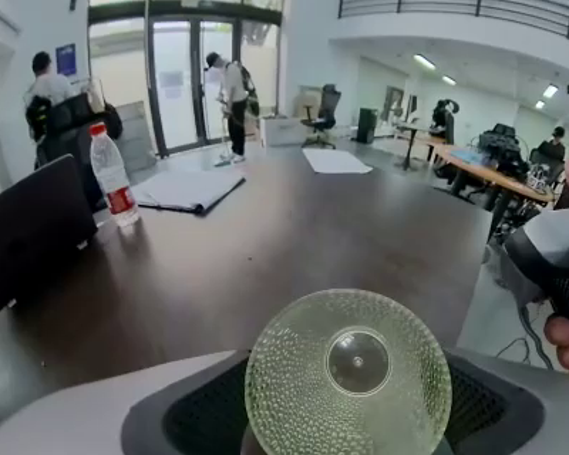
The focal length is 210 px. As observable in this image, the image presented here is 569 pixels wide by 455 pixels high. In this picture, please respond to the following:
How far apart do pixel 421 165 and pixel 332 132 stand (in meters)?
2.346

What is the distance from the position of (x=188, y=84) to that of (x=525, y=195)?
15.330 ft

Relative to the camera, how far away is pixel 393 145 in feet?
14.788

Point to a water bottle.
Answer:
(110, 177)

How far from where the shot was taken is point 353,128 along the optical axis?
5.257m

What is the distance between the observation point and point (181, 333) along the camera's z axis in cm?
25.2

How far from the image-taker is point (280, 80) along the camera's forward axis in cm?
405.4

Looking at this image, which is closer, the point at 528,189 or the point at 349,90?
the point at 528,189

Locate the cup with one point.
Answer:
[307, 441]

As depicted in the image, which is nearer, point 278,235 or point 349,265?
point 349,265

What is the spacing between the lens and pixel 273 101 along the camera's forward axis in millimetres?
4306

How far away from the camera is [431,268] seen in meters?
0.311

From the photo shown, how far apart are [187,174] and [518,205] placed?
10.071 feet

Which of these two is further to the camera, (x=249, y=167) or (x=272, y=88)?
(x=272, y=88)

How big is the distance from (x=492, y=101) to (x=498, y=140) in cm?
441.5

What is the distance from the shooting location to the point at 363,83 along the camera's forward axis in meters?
4.667

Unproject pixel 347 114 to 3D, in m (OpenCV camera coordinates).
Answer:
(1.490, -2.932, 5.037)

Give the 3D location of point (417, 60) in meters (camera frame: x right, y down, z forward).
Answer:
(2.862, -4.120, 3.797)

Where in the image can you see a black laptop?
[7, 245]

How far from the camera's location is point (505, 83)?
262.5 cm
